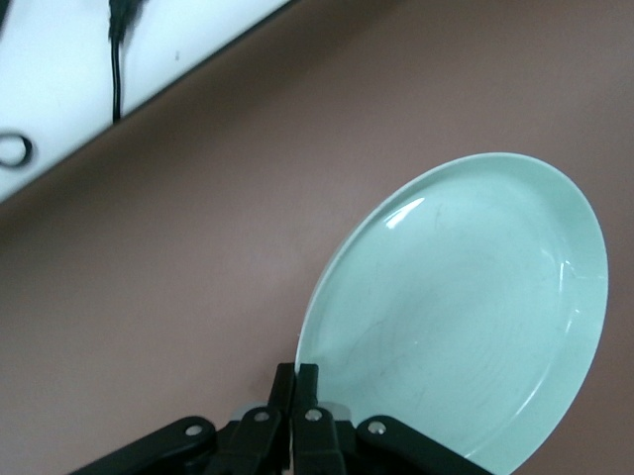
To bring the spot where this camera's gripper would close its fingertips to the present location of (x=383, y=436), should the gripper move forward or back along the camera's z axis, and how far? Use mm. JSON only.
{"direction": "back", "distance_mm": 59}

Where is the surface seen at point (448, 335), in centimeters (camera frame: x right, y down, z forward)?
(6.1, 4.5, 18.2)

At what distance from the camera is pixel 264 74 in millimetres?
350

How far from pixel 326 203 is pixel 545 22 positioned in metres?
0.258

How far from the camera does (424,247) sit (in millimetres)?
166

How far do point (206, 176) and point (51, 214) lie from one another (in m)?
0.148

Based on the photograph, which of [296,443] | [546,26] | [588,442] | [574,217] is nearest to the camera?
[296,443]

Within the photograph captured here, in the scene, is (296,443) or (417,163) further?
(417,163)

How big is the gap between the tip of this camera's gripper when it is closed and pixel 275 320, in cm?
17.3

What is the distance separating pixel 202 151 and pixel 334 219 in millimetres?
134

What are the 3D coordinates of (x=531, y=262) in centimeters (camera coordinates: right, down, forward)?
(10.3, 1.0, 18.6)

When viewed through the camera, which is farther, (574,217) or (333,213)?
(333,213)

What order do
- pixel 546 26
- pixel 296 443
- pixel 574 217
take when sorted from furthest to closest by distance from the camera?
1. pixel 546 26
2. pixel 574 217
3. pixel 296 443

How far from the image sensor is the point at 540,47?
343mm

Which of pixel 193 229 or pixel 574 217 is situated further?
pixel 193 229

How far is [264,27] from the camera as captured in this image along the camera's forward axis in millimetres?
353

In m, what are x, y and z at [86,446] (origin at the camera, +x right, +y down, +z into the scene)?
(-0.204, 0.180, 0.333)

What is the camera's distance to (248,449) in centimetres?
9.7

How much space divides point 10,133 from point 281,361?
0.328m

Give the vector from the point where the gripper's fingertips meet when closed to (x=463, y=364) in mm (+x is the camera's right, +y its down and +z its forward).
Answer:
(81, -2, 24)

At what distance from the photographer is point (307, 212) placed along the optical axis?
34.0 cm

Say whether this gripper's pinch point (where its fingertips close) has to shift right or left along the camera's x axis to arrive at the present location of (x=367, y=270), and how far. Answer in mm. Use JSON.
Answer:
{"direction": "right", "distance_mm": 30}

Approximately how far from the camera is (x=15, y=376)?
13.33 inches

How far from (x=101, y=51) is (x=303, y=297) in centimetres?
29.7

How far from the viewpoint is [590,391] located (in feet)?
1.058

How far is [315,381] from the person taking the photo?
5.75 inches

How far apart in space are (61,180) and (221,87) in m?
0.170
